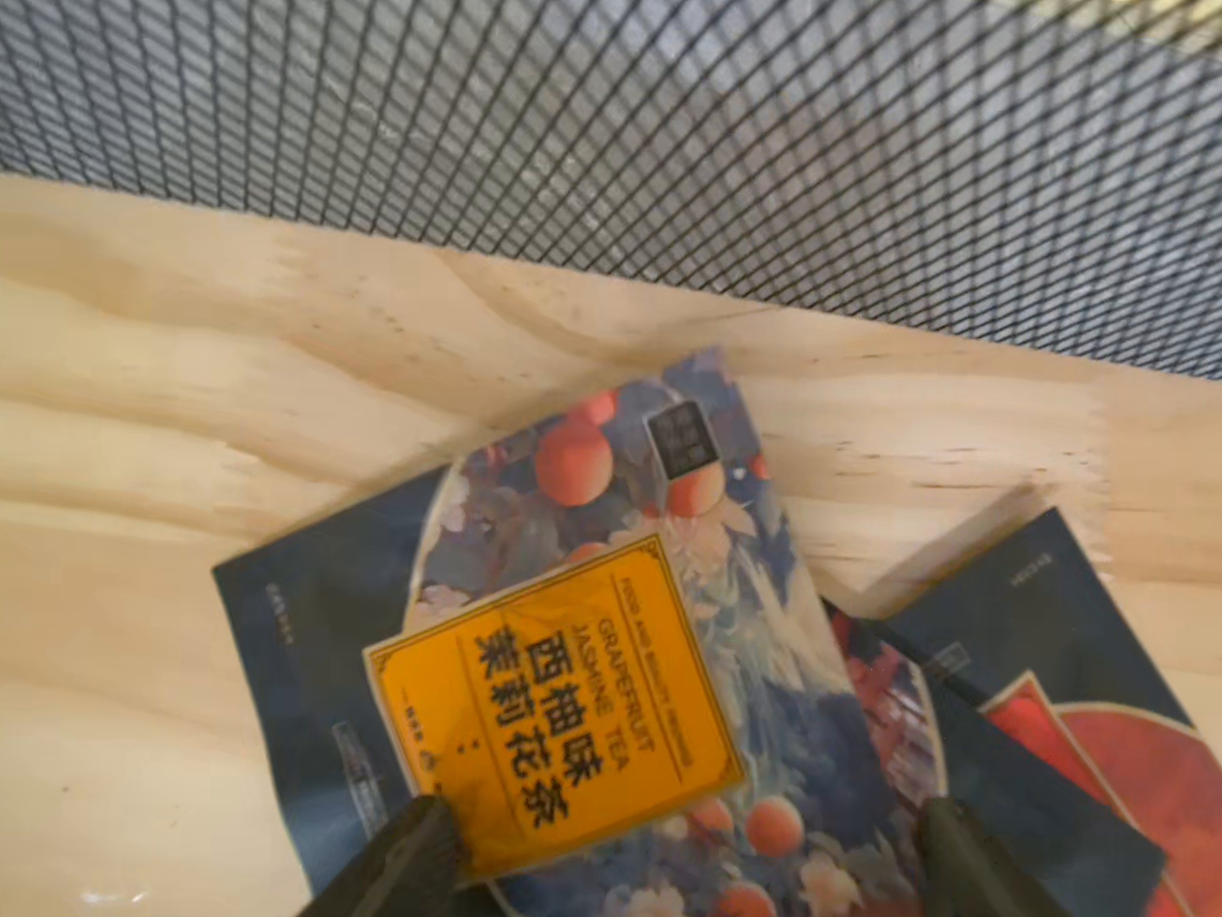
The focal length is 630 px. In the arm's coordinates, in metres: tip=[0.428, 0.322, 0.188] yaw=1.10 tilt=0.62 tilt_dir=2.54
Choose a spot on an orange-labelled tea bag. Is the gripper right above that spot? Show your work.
Orange-labelled tea bag: pixel (555, 686)
Going straight down, the gripper lands at: (678, 831)
Gap right in the image ≈ -0.019 m
Gap up in the image ≈ 0.020 m
Image right, in the arm's axes = (cos(yaw), sin(yaw)) = (cos(1.10), sin(1.10)) = (0.454, 0.891)
Image up, in the arm's axes = (-sin(yaw), cos(yaw)) = (-0.891, 0.454)
Move = gap right × image right + gap up × image up = -0.019 × (0.454, 0.891) + 0.020 × (-0.891, 0.454) = (-0.026, -0.008) m
Goal = tip + move = (0.428, 0.322) + (-0.026, -0.008) = (0.402, 0.314) m
Distance to move = √((-0.026)² + (-0.008)²) = 0.027 m
Lined up (within 0.02 m)? 0.027 ≥ 0.02, so no
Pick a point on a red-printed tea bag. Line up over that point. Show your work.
Red-printed tea bag: pixel (1116, 782)
Going straight down, the gripper lands at: (678, 831)
Gap right in the image ≈ 0.075 m
Gap up in the image ≈ 0.005 m
Image right, in the arm's axes = (cos(yaw), sin(yaw)) = (cos(1.10), sin(1.10)) = (0.454, 0.891)
Image up, in the arm's axes = (-sin(yaw), cos(yaw)) = (-0.891, 0.454)
Move = gap right × image right + gap up × image up = 0.075 × (0.454, 0.891) + 0.005 × (-0.891, 0.454) = (0.030, 0.069) m
Goal = tip + move = (0.428, 0.322) + (0.030, 0.069) = (0.458, 0.391) m
Distance to move = √(0.030² + 0.069²) = 0.075 m
Lined up already (within 0.02 m)? 0.075 ≥ 0.02, so no
